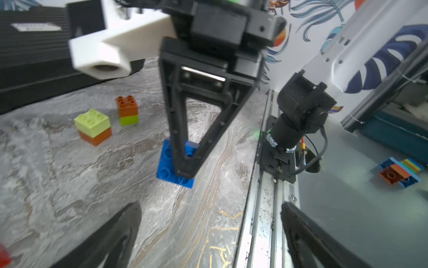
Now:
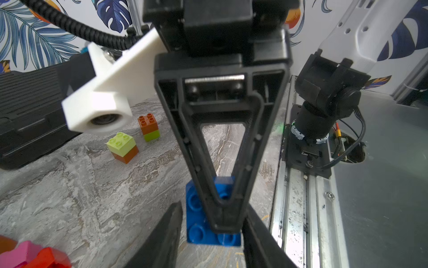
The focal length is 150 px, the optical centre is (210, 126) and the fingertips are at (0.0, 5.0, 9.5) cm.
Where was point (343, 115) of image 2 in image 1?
[311, 130]
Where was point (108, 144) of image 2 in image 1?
[75, 120]
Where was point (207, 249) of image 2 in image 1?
[182, 243]
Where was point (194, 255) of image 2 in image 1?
[168, 248]
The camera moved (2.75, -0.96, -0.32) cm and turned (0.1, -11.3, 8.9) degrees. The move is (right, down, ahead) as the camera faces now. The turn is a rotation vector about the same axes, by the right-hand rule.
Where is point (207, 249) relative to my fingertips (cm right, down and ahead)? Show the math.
In image 1: (182, 243)
Lens distortion: small
With the camera's turn undone = (182, 243) rotated by (-0.1, 11.3, -8.9) degrees = (230, 243)
Shift in x = 230 - 207 = 23 px
Pixels from centre = 230 - 210 = 20 px
Depth = (focal length * move right - pixels from centre * move ahead) / shift = (150 * 2.75 - 20 * (-0.32)) / 23 = (412.5 - (-6.4)) / 23 = 418.9 / 23 = 18.2 cm
Right of the camera ~ -0.3 cm
Down from the camera ~ 14.0 cm
Offset = (right, down, depth) - fingertips = (-0.3, 14.0, 18.2) - (0.0, 5.0, 9.5) = (-0.3, 9.0, 8.7) cm
Between the fingers? no
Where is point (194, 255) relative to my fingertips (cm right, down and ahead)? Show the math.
In image 1: (168, 248)
Lens distortion: small
With the camera's turn undone = (168, 248) rotated by (-0.1, 11.3, -8.9) degrees = (217, 248)
Shift in x = 217 - 194 = 23 px
Pixels from centre = 217 - 210 = 7 px
Depth = (focal length * move right - pixels from centre * move ahead) / shift = (150 * 2.75 - 7 * (-0.32)) / 23 = (412.5 - (-2.24)) / 23 = 414.74 / 23 = 18.0 cm
Right of the camera ~ -1.9 cm
Down from the camera ~ 14.5 cm
Offset = (right, down, depth) - fingertips = (-1.9, 14.5, 18.0) - (0.0, 5.0, 9.5) = (-1.9, 9.5, 8.5) cm
Between the fingers? no
